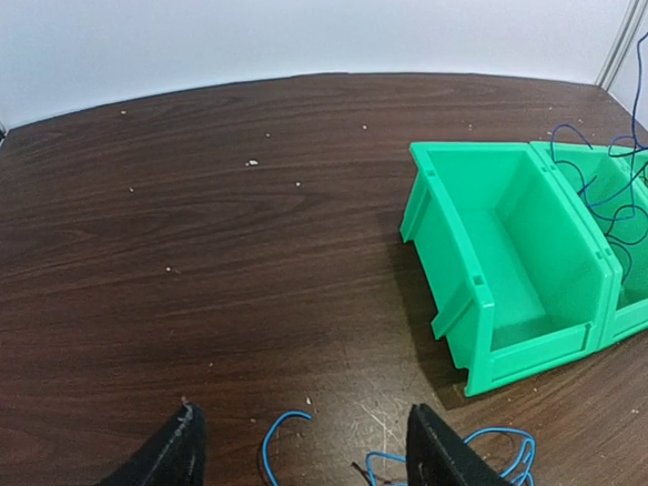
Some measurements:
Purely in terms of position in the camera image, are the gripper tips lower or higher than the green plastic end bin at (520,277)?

In the camera image, the gripper tips appear lower than the green plastic end bin at (520,277).

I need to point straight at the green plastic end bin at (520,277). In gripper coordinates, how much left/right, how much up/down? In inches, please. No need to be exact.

The alignment correction needed for the green plastic end bin at (520,277) in the tool frame is 7 in right and 3 in down.

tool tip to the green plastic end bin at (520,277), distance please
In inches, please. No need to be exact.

The gap between the jaw tips and the green plastic end bin at (520,277) is about 11 in.

